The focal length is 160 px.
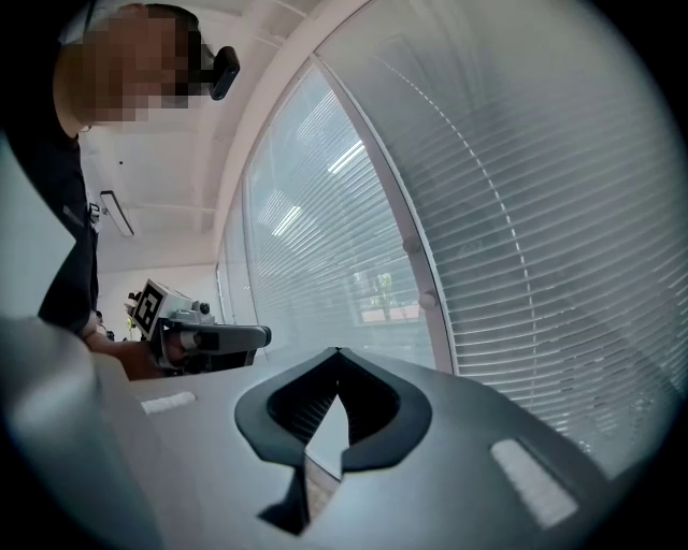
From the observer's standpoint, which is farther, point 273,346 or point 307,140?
point 273,346

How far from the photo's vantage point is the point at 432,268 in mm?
295

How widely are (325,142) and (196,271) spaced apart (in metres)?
3.925

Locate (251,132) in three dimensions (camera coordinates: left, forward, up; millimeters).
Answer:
(800, 1030, 1195)

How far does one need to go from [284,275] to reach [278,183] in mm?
453

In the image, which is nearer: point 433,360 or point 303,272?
point 433,360

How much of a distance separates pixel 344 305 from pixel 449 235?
0.335m

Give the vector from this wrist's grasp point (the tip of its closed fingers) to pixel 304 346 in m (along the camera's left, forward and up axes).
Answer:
(0.160, 0.538, -0.266)

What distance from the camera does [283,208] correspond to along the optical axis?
2.254ft

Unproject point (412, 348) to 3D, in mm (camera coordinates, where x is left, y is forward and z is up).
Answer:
(-158, 341, -180)

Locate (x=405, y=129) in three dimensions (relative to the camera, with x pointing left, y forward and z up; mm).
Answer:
(-143, 292, 329)

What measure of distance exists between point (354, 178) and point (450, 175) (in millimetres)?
251

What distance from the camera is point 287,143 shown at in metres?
0.649

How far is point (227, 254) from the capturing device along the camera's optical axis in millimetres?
1731

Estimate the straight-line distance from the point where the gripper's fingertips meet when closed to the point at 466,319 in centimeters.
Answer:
28.3

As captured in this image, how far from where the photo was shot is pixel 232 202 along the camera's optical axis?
1456 mm

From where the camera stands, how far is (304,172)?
0.564 meters

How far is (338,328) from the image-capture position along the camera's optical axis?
1.663ft

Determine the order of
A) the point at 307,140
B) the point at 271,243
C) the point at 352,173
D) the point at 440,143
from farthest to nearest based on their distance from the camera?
the point at 271,243 > the point at 307,140 > the point at 352,173 > the point at 440,143

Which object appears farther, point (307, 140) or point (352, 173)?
point (307, 140)

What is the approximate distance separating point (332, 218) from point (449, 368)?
493mm

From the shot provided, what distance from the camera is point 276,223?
0.736 meters

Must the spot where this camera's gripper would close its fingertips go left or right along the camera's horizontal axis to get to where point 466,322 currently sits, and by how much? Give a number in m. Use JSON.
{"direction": "right", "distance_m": 0.237}

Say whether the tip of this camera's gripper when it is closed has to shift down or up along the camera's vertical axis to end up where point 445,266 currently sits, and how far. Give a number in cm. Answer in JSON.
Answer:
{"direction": "up", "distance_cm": 6.1}

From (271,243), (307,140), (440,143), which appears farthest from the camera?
(271,243)

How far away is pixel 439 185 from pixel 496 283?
21.1cm

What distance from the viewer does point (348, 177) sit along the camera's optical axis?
1.400 ft
